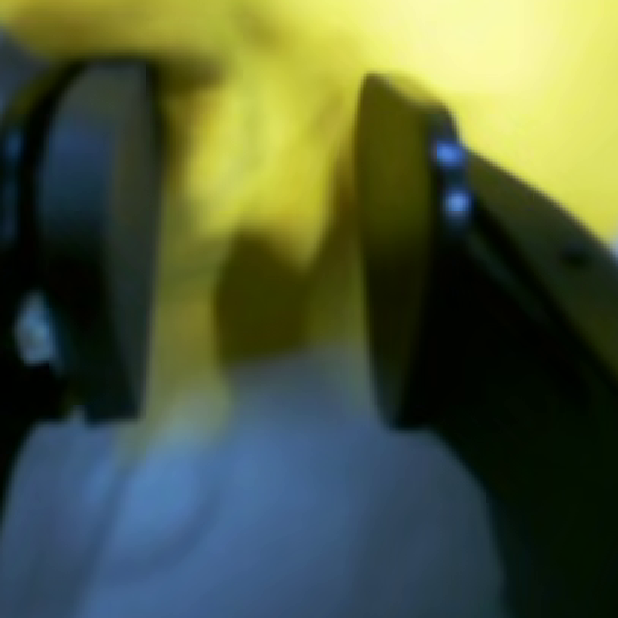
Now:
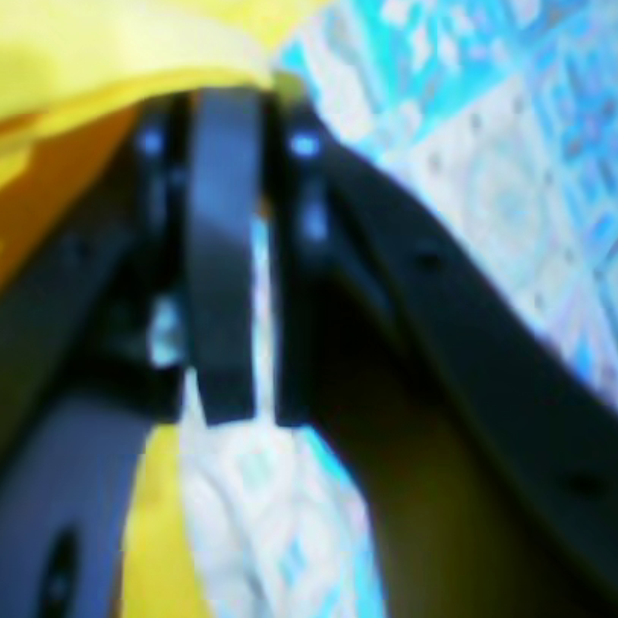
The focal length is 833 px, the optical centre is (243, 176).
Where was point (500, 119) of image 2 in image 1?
out of view
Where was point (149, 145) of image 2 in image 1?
on the gripper
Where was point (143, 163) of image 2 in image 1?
on the gripper
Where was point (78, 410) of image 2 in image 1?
on the gripper
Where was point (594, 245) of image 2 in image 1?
out of view
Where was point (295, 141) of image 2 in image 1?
on the gripper
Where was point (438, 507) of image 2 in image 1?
on the gripper
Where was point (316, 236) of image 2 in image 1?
on the gripper
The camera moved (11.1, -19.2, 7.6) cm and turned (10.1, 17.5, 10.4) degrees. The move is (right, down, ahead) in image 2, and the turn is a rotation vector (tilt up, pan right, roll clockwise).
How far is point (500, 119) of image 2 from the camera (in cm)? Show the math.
Same point in image 1: out of view, so can't triangulate
Depth by eye ≈ 32.7 cm
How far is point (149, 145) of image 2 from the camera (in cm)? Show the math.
Same point in image 1: it moves with the camera, so can't triangulate
Depth by eye ≈ 10.0 cm
